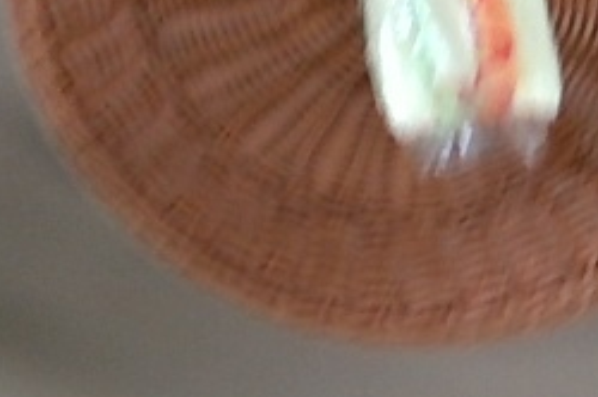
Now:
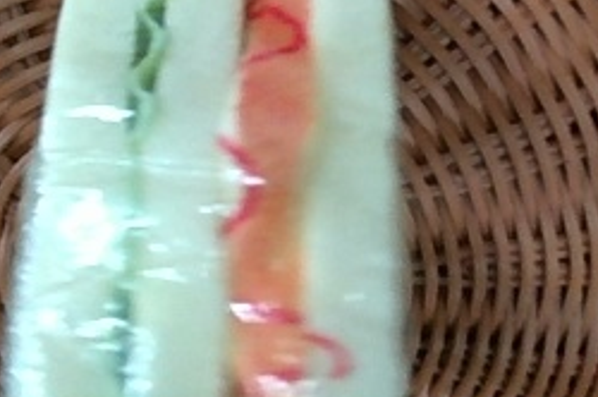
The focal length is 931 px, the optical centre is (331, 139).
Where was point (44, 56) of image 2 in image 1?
out of view
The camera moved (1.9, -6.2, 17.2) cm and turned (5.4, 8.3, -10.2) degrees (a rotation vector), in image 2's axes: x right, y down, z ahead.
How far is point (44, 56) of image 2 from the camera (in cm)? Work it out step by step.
In image 1: out of view, so can't triangulate
Estimated depth ≈ 19.5 cm
